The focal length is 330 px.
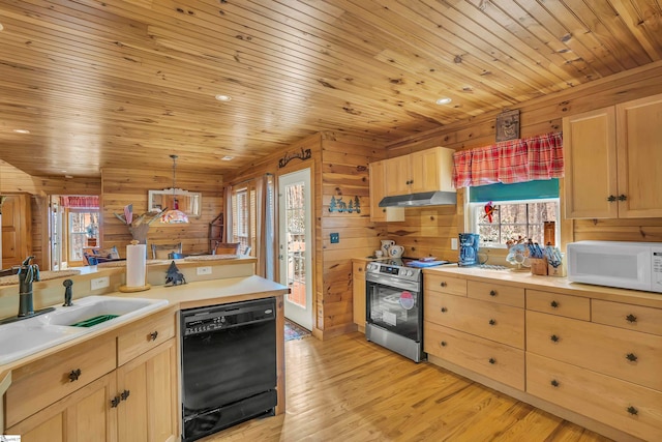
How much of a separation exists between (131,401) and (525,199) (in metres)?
3.33

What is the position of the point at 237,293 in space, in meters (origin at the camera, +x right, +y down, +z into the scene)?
(-0.62, 0.48, 2.16)

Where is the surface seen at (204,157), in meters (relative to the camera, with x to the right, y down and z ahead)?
(-2.10, -1.05, 5.39)

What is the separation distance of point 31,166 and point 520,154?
24.5 ft

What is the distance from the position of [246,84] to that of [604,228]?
9.76 feet

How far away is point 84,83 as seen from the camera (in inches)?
96.5

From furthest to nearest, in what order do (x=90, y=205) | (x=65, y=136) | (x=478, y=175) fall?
(x=90, y=205) > (x=65, y=136) > (x=478, y=175)

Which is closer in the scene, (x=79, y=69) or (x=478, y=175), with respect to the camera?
(x=79, y=69)

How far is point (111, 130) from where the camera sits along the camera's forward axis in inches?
147

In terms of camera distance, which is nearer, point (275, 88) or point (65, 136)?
point (275, 88)

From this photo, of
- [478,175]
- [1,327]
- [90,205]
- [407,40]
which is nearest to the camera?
[1,327]

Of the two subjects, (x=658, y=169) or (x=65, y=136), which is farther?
(x=65, y=136)

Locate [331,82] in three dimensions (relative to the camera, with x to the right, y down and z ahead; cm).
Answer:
(0, -106, 250)

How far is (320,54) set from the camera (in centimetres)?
207

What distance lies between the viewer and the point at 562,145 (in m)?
2.65

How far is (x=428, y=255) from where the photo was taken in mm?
3797

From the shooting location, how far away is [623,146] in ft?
7.10

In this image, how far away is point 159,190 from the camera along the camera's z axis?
6.41 meters

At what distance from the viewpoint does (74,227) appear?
9.10 metres

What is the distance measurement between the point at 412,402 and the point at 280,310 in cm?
123

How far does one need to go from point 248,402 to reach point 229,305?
0.69m

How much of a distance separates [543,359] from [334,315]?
2.14 m

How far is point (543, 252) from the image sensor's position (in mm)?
2662
